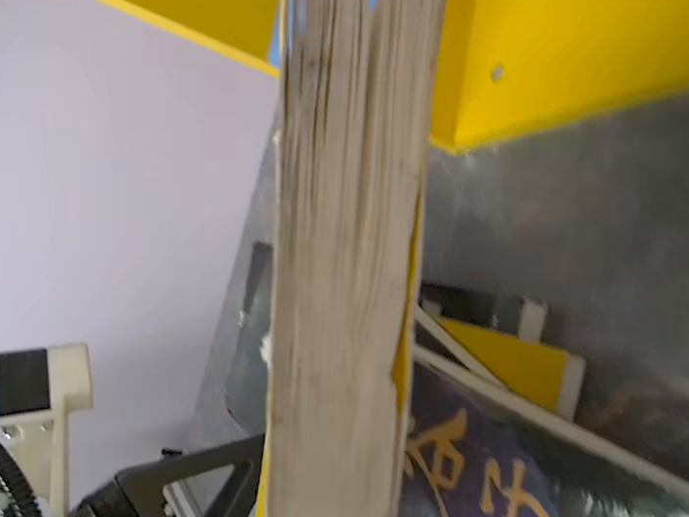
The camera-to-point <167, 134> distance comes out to 708 mm.
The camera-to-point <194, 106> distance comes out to 715 mm.
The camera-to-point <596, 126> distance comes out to 338 mm.
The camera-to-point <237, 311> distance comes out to 684 mm.
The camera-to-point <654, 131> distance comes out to 309 mm.
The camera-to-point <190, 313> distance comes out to 751 mm.
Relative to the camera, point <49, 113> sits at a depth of 652 mm.
